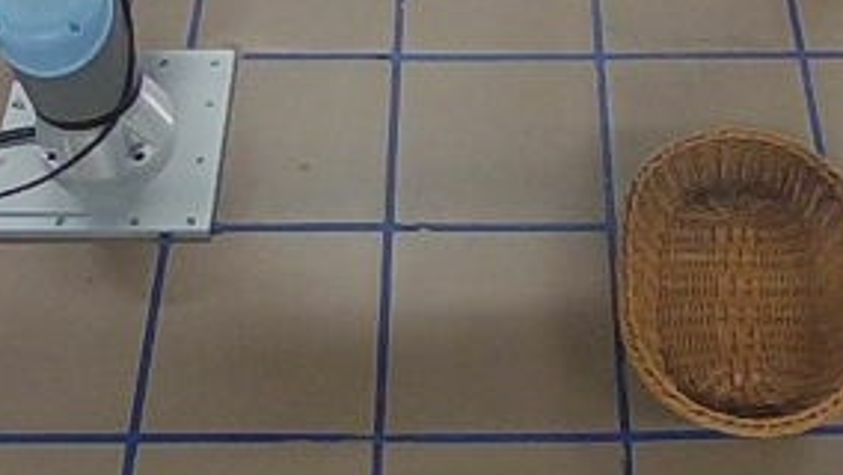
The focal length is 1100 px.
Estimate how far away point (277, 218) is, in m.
1.188
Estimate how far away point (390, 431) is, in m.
1.065
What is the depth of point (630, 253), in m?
1.095
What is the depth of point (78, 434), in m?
1.066
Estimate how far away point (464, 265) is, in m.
1.158
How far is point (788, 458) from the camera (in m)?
1.051
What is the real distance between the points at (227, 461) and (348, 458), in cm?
11.7
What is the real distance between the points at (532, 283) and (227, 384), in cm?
32.8
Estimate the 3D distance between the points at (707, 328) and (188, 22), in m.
0.727
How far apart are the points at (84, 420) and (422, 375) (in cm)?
33.4
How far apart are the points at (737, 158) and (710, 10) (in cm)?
26.6
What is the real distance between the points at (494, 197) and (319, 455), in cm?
34.1
